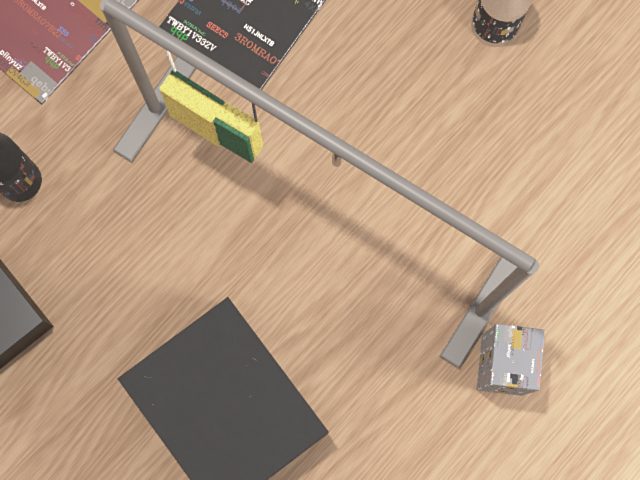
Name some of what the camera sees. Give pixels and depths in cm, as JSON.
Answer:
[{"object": "sponge", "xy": [191, 105], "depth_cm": 138.4}]

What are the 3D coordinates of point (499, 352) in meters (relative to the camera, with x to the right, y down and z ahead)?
(0.218, 0.137, 1.491)

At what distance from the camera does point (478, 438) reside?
5.255 ft

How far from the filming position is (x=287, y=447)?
1.502m

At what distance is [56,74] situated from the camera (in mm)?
1676

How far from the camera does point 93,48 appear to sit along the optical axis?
1693mm

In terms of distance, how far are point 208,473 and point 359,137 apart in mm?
497

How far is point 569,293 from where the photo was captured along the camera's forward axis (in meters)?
1.636

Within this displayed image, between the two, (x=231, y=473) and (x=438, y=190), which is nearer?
(x=231, y=473)

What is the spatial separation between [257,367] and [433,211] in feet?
1.246

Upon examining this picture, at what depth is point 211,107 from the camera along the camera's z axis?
138.3 cm

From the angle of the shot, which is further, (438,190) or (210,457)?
(438,190)

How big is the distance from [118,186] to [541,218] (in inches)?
22.54

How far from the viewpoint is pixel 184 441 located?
150.2 centimetres

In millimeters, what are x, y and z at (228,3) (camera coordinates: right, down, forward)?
(-126, -326, 1693)

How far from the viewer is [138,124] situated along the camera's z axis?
1663 mm

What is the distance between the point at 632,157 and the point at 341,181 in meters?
0.397

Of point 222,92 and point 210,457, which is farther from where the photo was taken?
point 222,92
